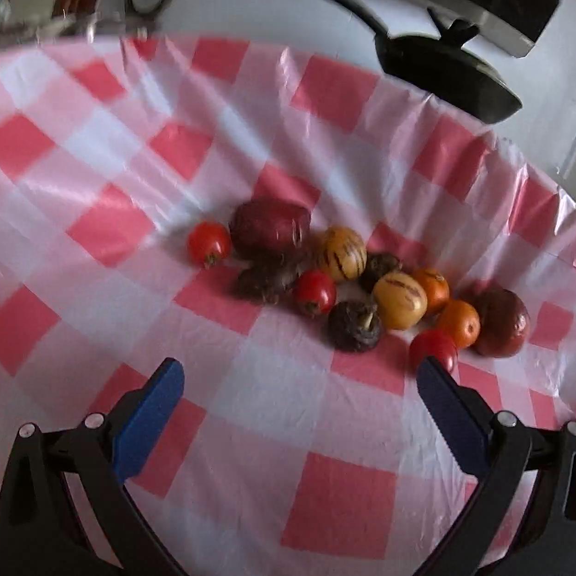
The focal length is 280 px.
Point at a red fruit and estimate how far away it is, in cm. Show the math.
Location: (314, 292)
Edge pixels: (303, 312), (327, 275)
Apparent span = sqrt((327 - 303)**2 + (312 - 275)**2) = 44 px
Physical span ~ 3.1 cm
Depth = focal length * physical span / apparent span = 280 * 3.1 / 44 = 19.7 cm
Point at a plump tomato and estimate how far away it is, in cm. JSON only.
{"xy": [209, 242], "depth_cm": 19.3}
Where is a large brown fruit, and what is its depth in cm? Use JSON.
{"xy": [503, 313], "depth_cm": 20.1}
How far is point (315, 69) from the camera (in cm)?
17.6
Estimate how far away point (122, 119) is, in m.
0.18
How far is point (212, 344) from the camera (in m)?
0.16
